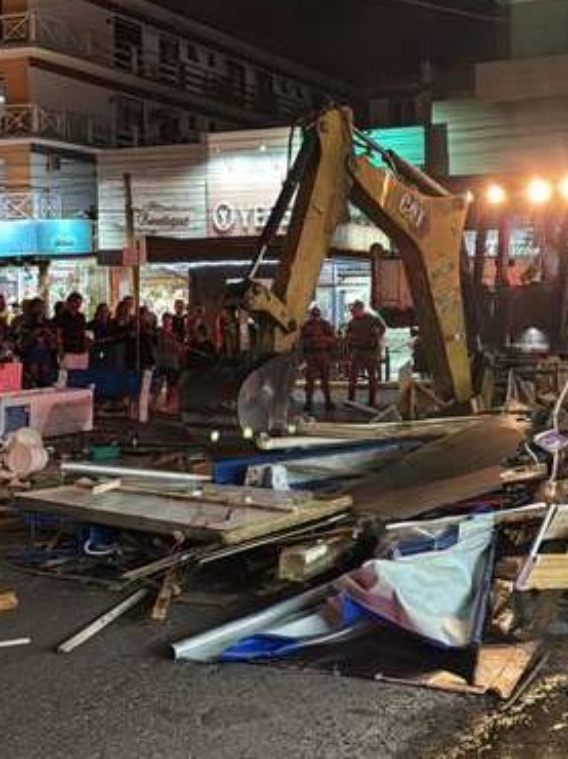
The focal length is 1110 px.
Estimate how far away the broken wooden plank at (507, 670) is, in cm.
528.9
